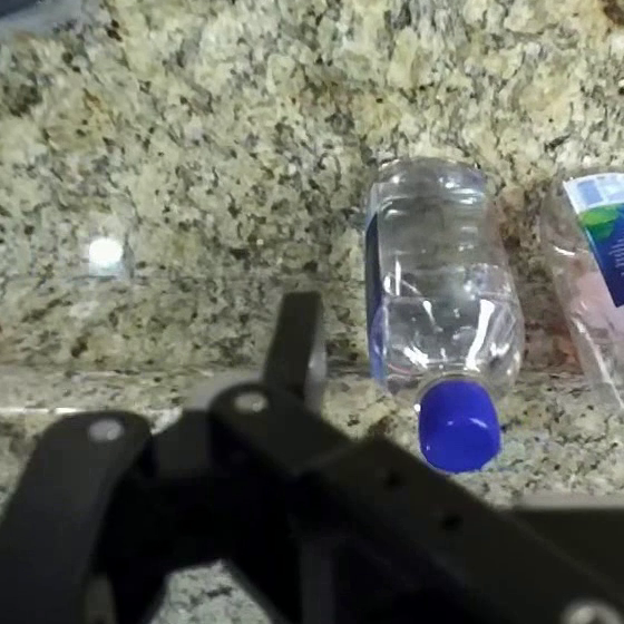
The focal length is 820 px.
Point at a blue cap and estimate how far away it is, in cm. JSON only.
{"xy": [459, 430], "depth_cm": 29.8}
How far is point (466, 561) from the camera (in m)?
0.08
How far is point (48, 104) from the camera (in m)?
0.40
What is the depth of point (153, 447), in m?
0.11
